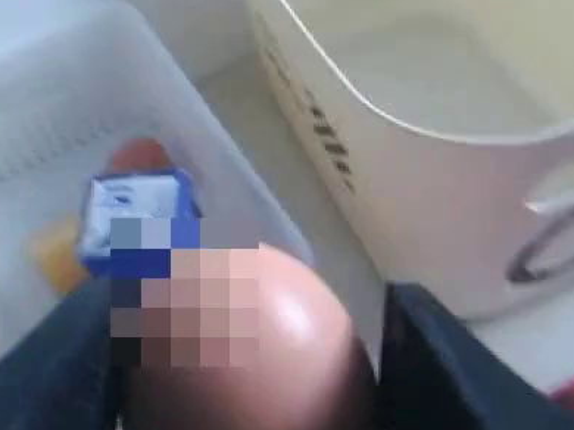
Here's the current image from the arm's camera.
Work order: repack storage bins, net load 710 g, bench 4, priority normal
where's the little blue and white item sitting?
It's inside the translucent bin on the left.
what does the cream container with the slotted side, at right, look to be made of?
It looks like it's made of plastic.
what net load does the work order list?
710 g
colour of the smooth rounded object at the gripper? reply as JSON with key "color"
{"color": "pink"}
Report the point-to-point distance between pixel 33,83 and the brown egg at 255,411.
A straight line from pixel 33,83 to the brown egg at 255,411 would be 352 mm long.
